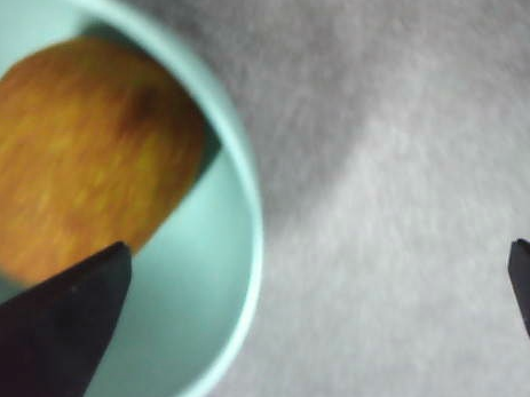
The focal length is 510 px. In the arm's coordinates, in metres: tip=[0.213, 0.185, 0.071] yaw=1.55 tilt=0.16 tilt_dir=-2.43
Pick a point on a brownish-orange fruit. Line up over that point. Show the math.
Brownish-orange fruit: at (82, 147)
Where the gripper would land: (337, 185)
Offset right in the picture ≈ -0.058 m
Offset up in the picture ≈ 0.025 m
Picture right, in the arm's axes = (cos(yaw), sin(yaw)) = (cos(1.55), sin(1.55)) = (0.021, 1.000)
Picture up, in the arm's axes = (-sin(yaw), cos(yaw)) = (-1.000, 0.021)
Move = offset right × picture right + offset up × picture up = -0.058 × (0.021, 1.000) + 0.025 × (-1.000, 0.021) = (-0.026, -0.057) m
New position = tip + move = (0.213, 0.185) + (-0.026, -0.057) = (0.187, 0.128) m
Length of the move = √((-0.026)² + (-0.057)²) = 0.063 m
Lined up before moving (within 0.02 m)? 0.063 ≥ 0.02, so no
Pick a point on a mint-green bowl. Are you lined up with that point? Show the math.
Mint-green bowl: at (191, 298)
Where the gripper would land: (337, 185)
Offset right in the picture ≈ -0.043 m
Offset up in the picture ≈ -0.031 m
Picture right, in the arm's axes = (cos(yaw), sin(yaw)) = (cos(1.55), sin(1.55)) = (0.021, 1.000)
Picture up, in the arm's axes = (-sin(yaw), cos(yaw)) = (-1.000, 0.021)
Move = offset right × picture right + offset up × picture up = -0.043 × (0.021, 1.000) + (-0.031) × (-1.000, 0.021) = (0.030, -0.044) m
New position = tip + move = (0.213, 0.185) + (0.030, -0.044) = (0.243, 0.141) m
Length of the move = √(0.030² + (-0.044)²) = 0.053 m
Lined up (within 0.02 m)? 0.053 ≥ 0.02, so no
